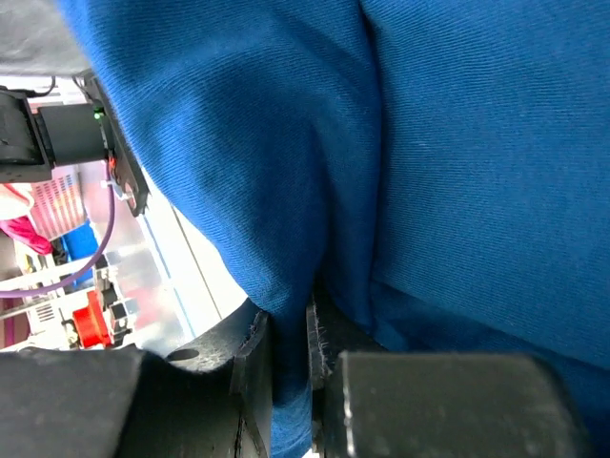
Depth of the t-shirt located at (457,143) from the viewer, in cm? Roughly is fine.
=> 10 cm
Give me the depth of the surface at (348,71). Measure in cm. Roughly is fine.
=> 11 cm
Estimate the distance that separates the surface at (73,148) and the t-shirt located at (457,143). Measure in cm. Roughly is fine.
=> 42 cm
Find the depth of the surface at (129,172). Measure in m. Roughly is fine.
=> 0.40 m
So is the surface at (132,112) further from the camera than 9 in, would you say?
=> no
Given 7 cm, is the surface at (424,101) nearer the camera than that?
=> no
